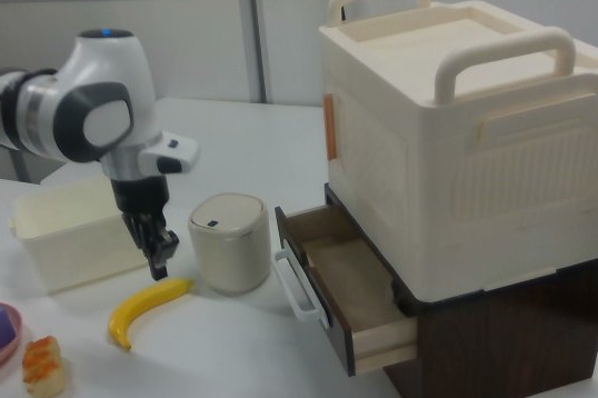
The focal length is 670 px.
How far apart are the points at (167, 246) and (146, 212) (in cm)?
5.3
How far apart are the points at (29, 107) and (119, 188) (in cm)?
17.0
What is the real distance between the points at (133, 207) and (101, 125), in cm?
15.7
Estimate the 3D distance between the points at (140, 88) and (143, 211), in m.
0.167
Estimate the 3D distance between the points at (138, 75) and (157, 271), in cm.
29.7
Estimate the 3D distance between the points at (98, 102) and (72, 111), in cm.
3.1
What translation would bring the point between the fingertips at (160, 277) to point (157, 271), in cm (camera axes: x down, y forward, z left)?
-0.9, -1.9, 0.3
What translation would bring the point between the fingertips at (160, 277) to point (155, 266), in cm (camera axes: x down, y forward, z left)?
-1.7, -2.2, 0.5
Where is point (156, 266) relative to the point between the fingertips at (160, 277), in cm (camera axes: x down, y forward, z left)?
-1.7, -2.5, 0.3
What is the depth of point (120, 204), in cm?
90.6
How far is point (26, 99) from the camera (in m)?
0.766
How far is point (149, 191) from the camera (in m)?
0.892
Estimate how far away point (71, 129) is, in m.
0.747
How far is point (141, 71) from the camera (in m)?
0.817
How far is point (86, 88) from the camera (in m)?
0.757
